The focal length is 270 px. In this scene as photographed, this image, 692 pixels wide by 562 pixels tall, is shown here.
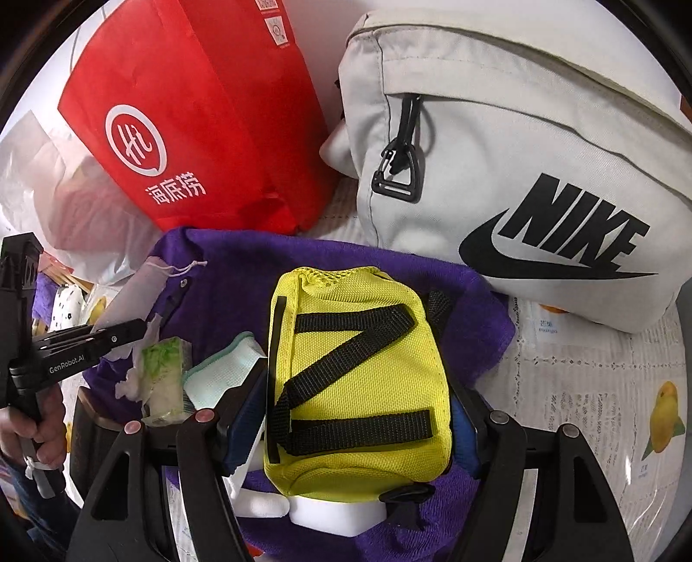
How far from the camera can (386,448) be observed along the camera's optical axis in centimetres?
7.9

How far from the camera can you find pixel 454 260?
0.157 m

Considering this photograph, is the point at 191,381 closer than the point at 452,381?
No

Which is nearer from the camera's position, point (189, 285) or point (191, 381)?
point (191, 381)

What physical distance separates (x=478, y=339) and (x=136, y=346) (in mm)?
277

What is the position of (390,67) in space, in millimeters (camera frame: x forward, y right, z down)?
(110, 22, -129)

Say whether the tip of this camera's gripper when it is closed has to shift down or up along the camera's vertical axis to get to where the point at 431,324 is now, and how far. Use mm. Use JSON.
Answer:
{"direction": "up", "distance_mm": 23}

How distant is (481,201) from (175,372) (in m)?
0.243

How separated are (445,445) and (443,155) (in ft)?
0.441

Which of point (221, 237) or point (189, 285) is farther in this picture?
point (189, 285)

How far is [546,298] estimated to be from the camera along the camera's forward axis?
14.3 cm

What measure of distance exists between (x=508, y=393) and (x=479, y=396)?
84 millimetres

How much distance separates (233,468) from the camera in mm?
61

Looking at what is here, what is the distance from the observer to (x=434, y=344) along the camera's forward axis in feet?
0.339

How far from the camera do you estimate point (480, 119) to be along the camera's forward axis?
9.9 centimetres

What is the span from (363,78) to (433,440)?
0.634 ft

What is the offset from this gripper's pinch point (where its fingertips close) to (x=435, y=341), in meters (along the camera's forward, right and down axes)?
(-0.021, 0.035, -0.016)

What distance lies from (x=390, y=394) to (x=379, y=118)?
155mm

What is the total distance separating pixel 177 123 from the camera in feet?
0.417

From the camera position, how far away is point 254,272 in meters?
0.229

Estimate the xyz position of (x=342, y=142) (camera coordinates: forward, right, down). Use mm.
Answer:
(175, -7, -113)

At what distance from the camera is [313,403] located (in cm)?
8.9

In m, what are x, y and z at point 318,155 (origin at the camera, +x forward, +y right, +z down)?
(0.223, -0.031, -0.128)

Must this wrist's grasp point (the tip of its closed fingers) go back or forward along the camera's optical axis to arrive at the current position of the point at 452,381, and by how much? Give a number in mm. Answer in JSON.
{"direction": "back", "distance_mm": 36}

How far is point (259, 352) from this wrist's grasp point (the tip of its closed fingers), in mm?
83

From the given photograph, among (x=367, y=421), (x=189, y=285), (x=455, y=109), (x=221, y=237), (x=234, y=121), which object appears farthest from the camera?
(x=189, y=285)

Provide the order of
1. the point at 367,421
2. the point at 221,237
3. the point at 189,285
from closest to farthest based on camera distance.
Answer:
1. the point at 367,421
2. the point at 221,237
3. the point at 189,285
